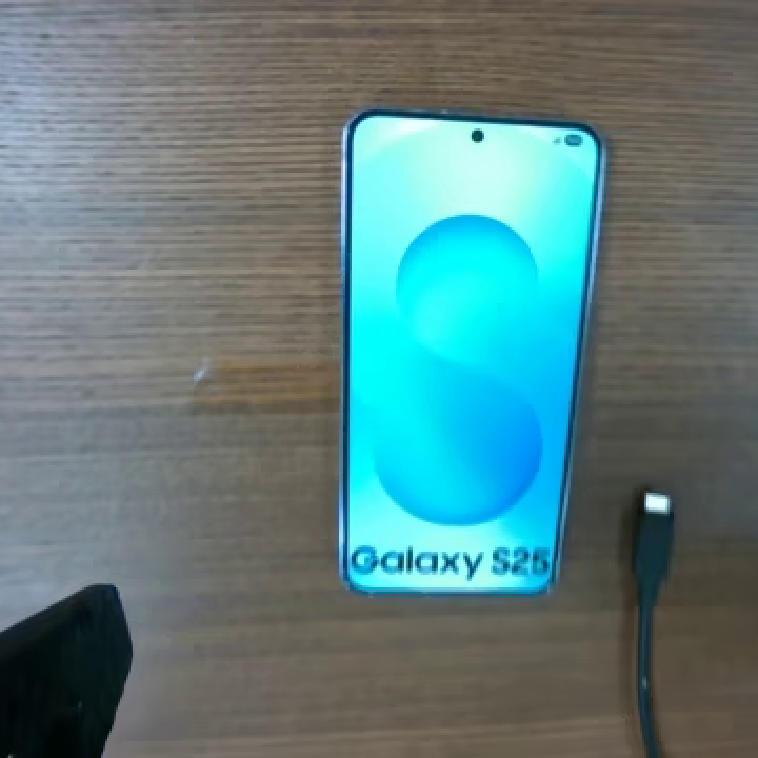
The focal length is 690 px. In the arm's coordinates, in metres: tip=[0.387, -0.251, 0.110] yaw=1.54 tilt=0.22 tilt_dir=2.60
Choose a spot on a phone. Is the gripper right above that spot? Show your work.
Phone: pixel (468, 346)
Spot straight below the gripper: (421, 398)
Error right in the image ≈ 0.014 m
Error up in the image ≈ 0.015 m
Image right, in the arm's axes = (cos(yaw), sin(yaw)) = (cos(1.54), sin(1.54)) = (0.031, 1.000)
Image up, in the arm's axes = (-sin(yaw), cos(yaw)) = (-1.000, 0.031)
Move = error right × image right + error up × image up = 0.014 × (0.031, 1.000) + 0.015 × (-1.000, 0.031) = (-0.015, 0.014) m
New position = tip + move = (0.387, -0.251) + (-0.015, 0.014) = (0.372, -0.237) m
Length of the move = √((-0.015)² + 0.014²) = 0.021 m
Lined up (within 0.02 m)? 0.021 ≥ 0.02, so no
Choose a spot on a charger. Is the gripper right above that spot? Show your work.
Charger: pixel (653, 523)
Spot straight below the gripper: (421, 398)
Error right in the image ≈ 0.076 m
Error up in the image ≈ -0.047 m
Image right, in the arm's axes = (cos(yaw), sin(yaw)) = (cos(1.54), sin(1.54)) = (0.031, 1.000)
Image up, in the arm's axes = (-sin(yaw), cos(yaw)) = (-1.000, 0.031)
Move = error right × image right + error up × image up = 0.076 × (0.031, 1.000) + (-0.047) × (-1.000, 0.031) = (0.049, 0.075) m
New position = tip + move = (0.387, -0.251) + (0.049, 0.075) = (0.436, -0.176) m
Length of the move = √(0.049² + 0.075²) = 0.090 m
Lined up (within 0.02 m)? 0.090 ≥ 0.02, so no
